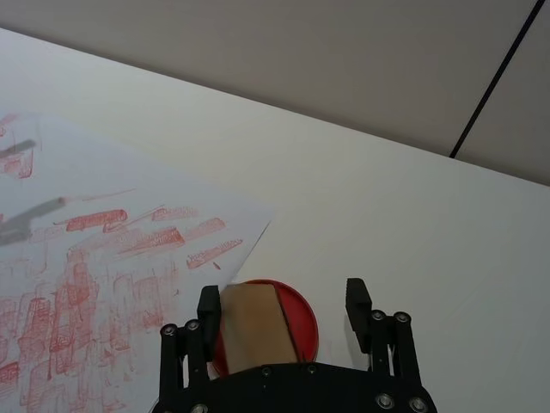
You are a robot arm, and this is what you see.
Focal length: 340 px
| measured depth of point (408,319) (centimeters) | 14.7 |
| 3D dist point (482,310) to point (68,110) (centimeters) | 39.9 |
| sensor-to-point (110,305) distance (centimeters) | 20.9 |
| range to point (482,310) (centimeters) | 22.1 |
